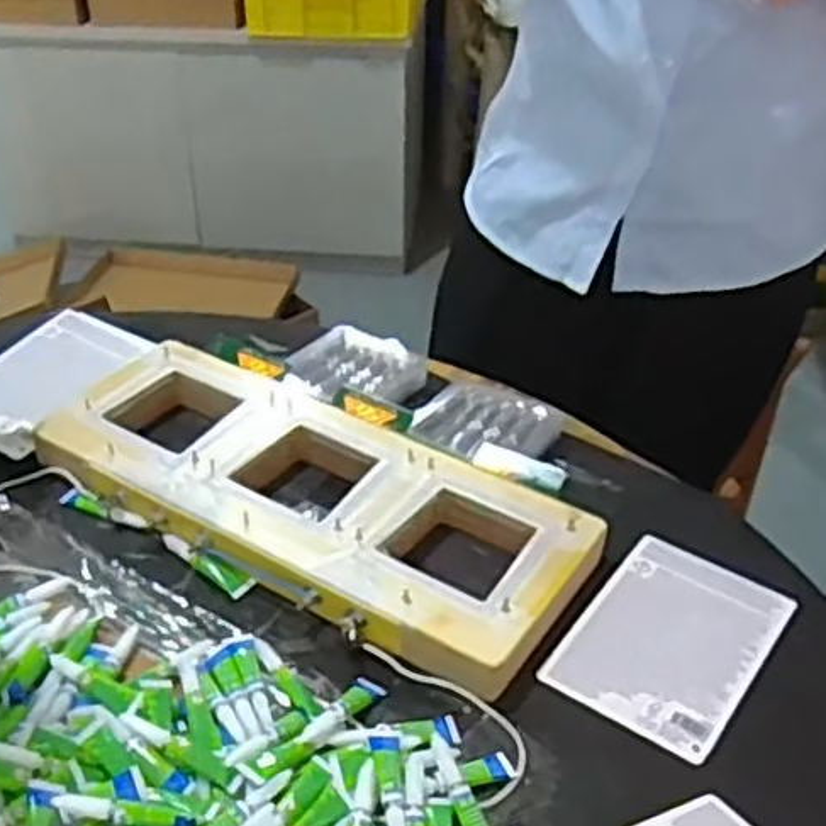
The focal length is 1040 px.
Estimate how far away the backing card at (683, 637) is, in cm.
71.0
